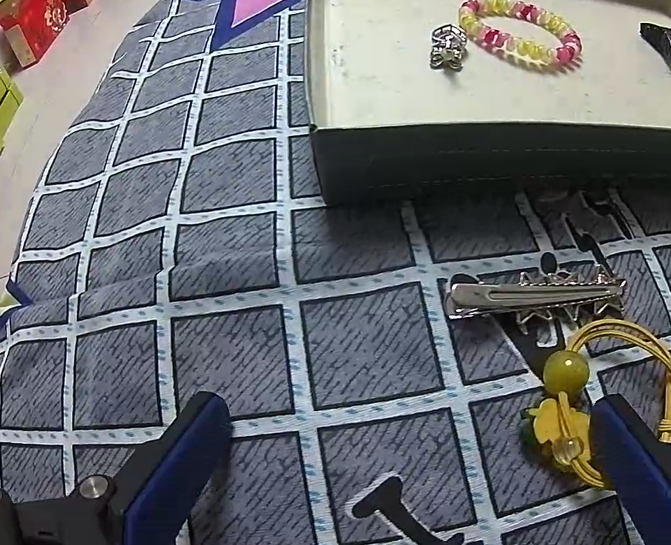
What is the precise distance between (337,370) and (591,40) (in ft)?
0.78

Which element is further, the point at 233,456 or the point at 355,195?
the point at 355,195

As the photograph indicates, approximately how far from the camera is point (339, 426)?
0.380 feet

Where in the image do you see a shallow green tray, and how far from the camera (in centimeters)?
(571, 158), 13.1 centimeters

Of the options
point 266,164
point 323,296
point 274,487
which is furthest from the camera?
point 266,164

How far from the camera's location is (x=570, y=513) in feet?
0.31

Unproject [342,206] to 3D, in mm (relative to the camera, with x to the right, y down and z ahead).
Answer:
(2, -23, 152)

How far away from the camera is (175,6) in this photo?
0.27 meters

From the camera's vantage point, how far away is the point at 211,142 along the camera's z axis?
0.18m

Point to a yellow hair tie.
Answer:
(606, 389)

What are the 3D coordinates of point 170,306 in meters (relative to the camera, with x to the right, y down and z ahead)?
(-0.056, 0.011, 0.139)

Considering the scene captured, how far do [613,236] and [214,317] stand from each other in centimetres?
14.4

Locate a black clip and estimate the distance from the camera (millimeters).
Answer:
(667, 36), 178 millimeters

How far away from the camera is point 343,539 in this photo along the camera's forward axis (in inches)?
3.94

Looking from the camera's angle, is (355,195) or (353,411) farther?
(355,195)

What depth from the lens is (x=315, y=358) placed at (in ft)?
0.42

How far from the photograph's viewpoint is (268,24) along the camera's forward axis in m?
0.23

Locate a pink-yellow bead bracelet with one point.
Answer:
(519, 29)

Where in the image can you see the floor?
[45, 132]

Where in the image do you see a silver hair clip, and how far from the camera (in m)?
(536,294), 0.123 m

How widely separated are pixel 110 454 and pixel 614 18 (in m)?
0.37

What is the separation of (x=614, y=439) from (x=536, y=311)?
0.05m

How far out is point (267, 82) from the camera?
19.6 cm
